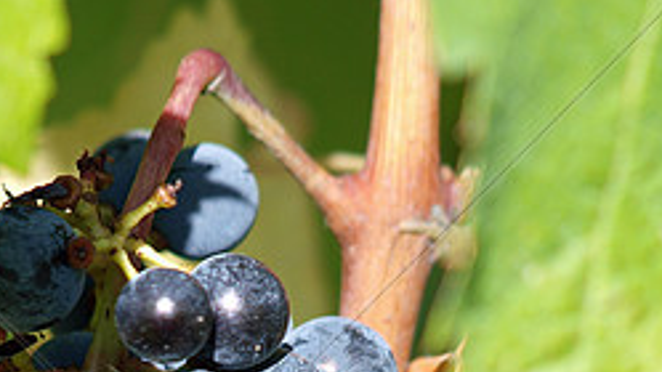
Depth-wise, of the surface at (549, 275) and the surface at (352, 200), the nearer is the surface at (549, 275).
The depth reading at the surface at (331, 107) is 37.1 cm.
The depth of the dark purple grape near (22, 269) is 26.0 cm.
